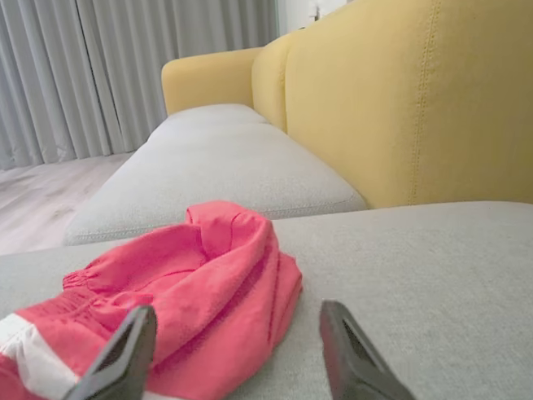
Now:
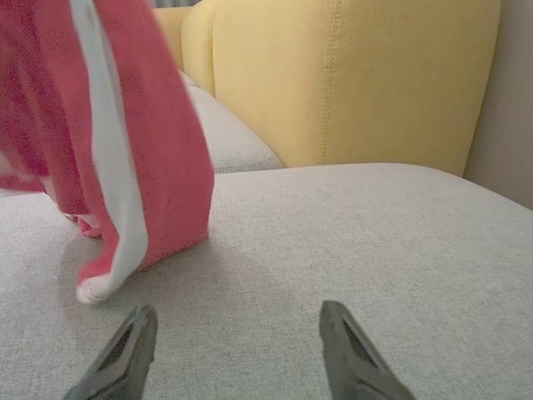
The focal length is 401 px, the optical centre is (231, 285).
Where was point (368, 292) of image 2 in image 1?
[505, 368]
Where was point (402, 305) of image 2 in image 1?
out of view
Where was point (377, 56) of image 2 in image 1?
[474, 89]
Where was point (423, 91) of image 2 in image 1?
[527, 123]
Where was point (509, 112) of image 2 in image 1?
out of view
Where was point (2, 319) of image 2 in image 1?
hidden
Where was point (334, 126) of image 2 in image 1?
[425, 163]
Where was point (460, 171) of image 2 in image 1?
out of view
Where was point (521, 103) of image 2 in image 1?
out of view
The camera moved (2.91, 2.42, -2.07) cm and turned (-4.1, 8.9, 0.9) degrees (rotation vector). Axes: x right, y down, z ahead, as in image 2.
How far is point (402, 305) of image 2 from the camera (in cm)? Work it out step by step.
In image 1: out of view, so can't triangulate
Depth by eye ≈ 27.1 cm
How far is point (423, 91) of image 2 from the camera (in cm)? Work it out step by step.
In image 1: (527, 123)
Lens distortion: too large to triangulate
Depth by eye ≈ 64.2 cm
